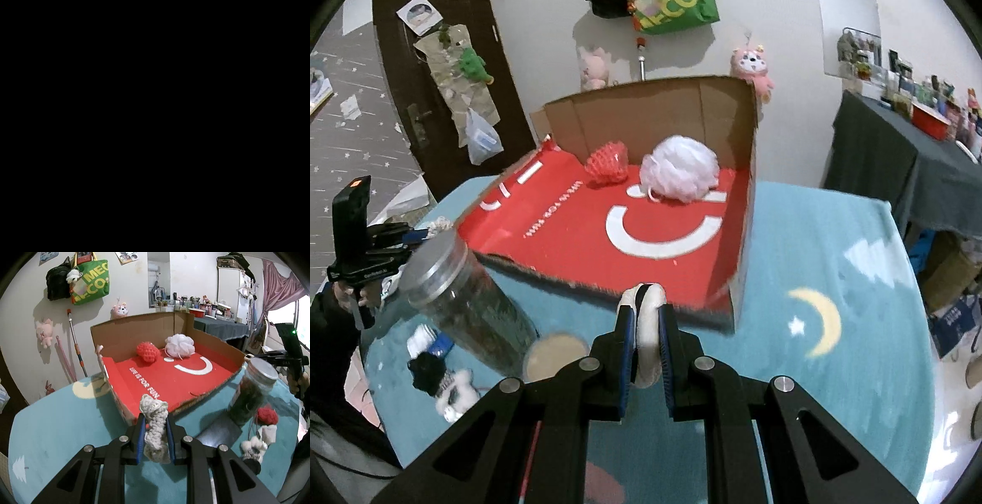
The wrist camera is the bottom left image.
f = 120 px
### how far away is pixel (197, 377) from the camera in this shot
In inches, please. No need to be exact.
~11 in

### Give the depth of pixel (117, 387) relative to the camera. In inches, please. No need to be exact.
~9 in

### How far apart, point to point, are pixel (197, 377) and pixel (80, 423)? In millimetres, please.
~294 mm

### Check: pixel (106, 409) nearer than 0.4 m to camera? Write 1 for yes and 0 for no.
1

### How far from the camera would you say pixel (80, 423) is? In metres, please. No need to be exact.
~0.20 m

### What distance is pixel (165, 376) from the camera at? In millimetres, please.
~295 mm

